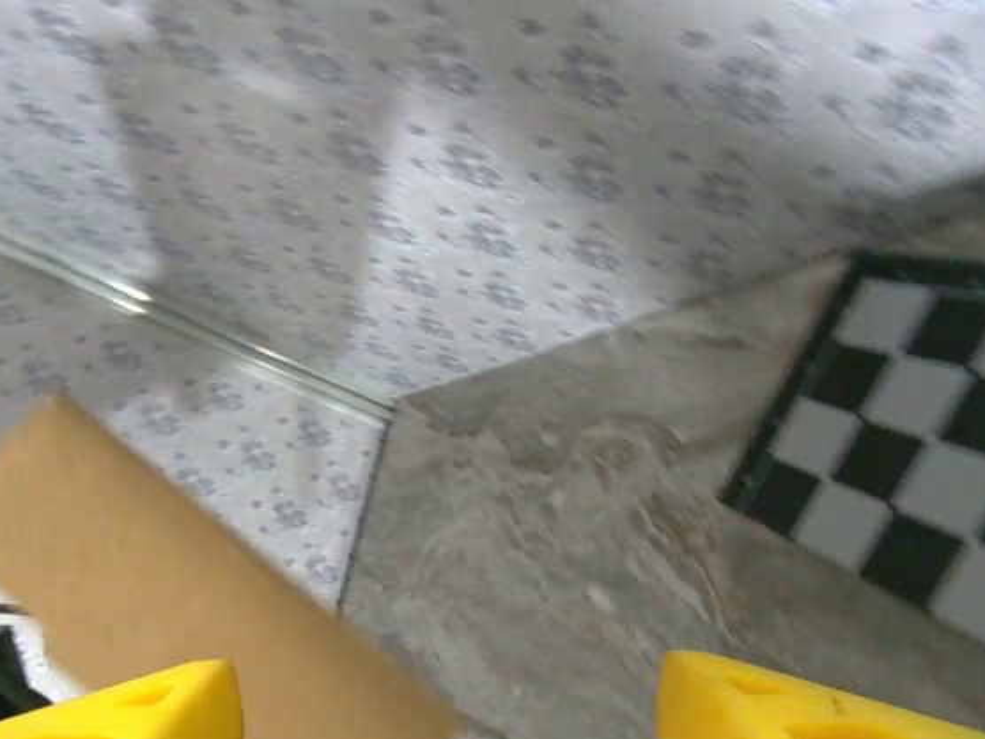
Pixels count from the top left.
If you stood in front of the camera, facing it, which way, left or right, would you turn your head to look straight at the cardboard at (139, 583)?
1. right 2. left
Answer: 1
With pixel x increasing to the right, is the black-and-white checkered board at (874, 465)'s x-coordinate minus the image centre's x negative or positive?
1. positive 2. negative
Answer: 1
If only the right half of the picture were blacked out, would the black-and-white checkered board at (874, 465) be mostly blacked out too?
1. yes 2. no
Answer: 1
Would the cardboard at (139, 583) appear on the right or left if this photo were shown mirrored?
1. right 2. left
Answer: 1
